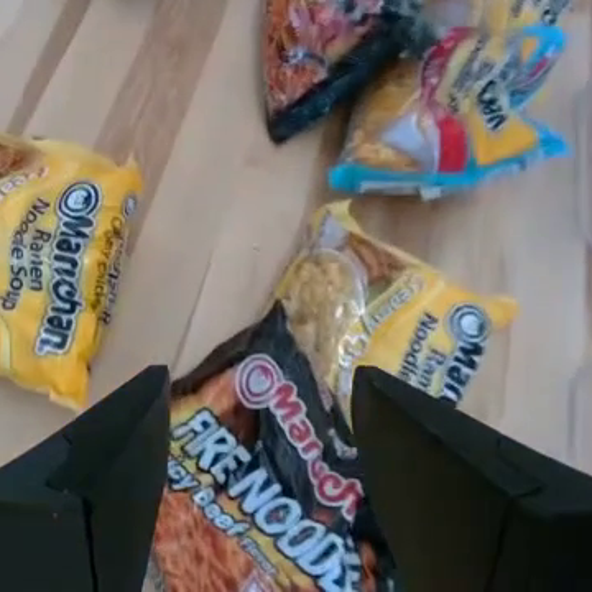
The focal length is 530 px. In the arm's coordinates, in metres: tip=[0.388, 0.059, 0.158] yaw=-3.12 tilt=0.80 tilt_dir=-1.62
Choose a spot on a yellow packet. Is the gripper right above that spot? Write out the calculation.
Yellow packet: pixel (397, 321)
Going straight down, the gripper lands at: (221, 467)
Error right in the image: about 0.088 m
Error up in the image: about 0.072 m
Image right, in the arm's axes = (cos(yaw), sin(yaw)) = (cos(-3.12), sin(-3.12)) = (-1.000, -0.022)
Image up, in the arm's axes = (-sin(yaw), cos(yaw)) = (0.022, -1.000)
Move = error right * image right + error up * image up = 0.088 * (-1.000, -0.022) + 0.072 * (0.022, -1.000) = (-0.086, -0.074) m
Goal = tip + move = (0.388, 0.059) + (-0.086, -0.074) = (0.302, -0.015) m
Length of the move = sqrt((-0.086)^2 + (-0.074)^2) = 0.113 m
Lined up (within 0.02 m)? 0.113 >= 0.02, so no
